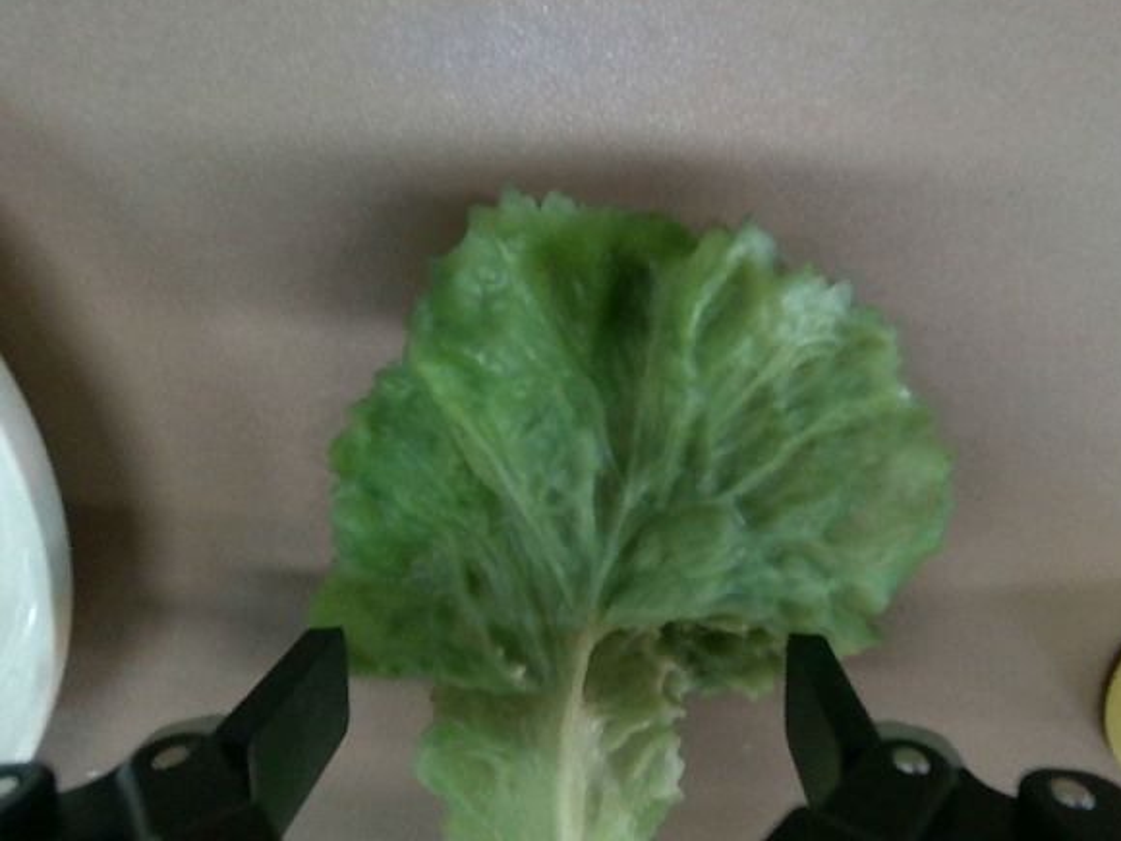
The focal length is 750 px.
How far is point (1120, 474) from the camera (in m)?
0.160
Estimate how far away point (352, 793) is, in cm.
18.2
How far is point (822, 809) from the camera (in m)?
0.090
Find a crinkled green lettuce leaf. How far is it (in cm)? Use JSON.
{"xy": [629, 495], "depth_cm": 14.3}
